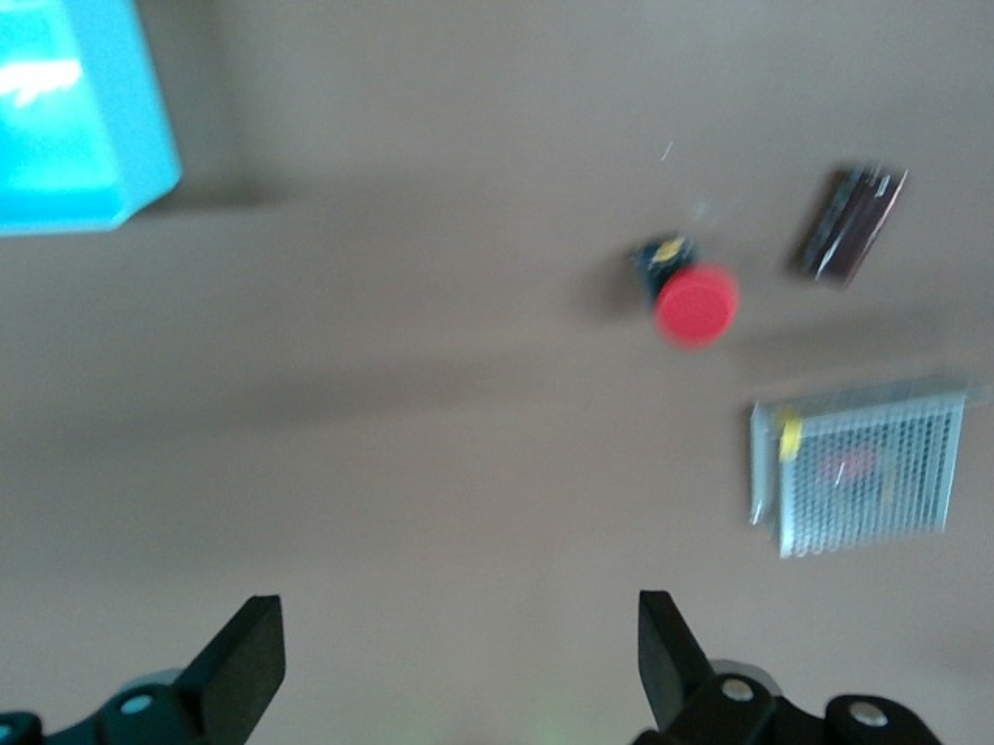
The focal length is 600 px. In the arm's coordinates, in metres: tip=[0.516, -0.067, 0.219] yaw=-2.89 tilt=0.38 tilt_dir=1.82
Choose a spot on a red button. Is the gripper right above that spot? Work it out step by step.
Red button: at (699, 298)
Where the gripper would land: (482, 312)
Error right in the picture ≈ 0.107 m
Error up in the picture ≈ 0.031 m
Picture right, in the arm's axes = (cos(yaw), sin(yaw)) = (cos(-2.89), sin(-2.89)) = (-0.969, -0.249)
Picture up, in the arm's axes = (-sin(yaw), cos(yaw)) = (0.249, -0.969)
Move = error right * picture right + error up * picture up = 0.107 * (-0.969, -0.249) + 0.031 * (0.249, -0.969) = (-0.096, -0.057) m
Target = tip + move = (0.516, -0.067) + (-0.096, -0.057) = (0.420, -0.124) m
Length of the move = sqrt((-0.096)^2 + (-0.057)^2) = 0.112 m
Lined up (within 0.02 m)? 0.112 >= 0.02, so no
